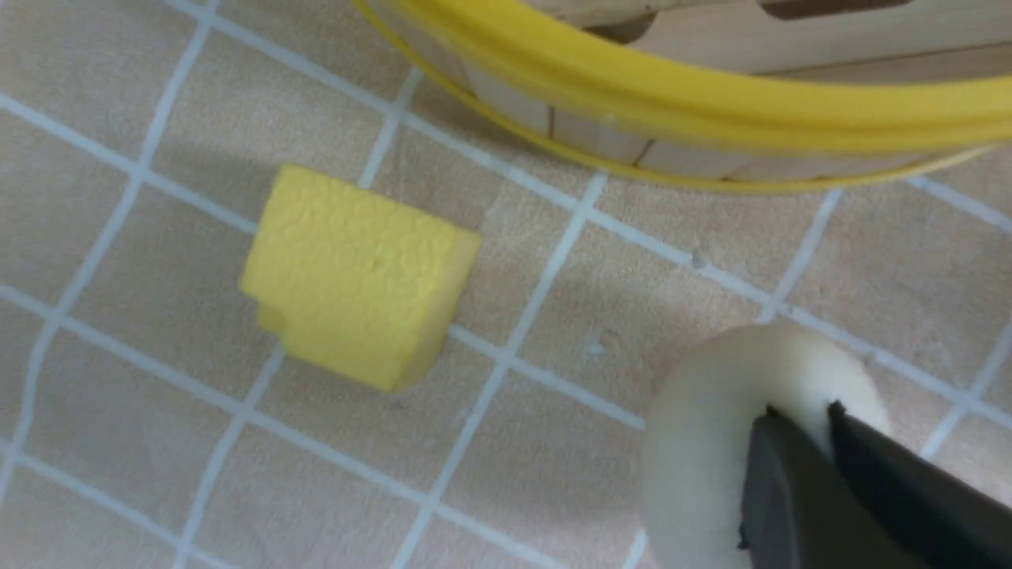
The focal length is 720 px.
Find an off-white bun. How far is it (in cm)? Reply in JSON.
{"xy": [778, 366], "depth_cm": 12.8}
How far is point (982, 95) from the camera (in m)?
0.10
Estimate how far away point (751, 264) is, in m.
0.16
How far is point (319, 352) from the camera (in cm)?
14.8
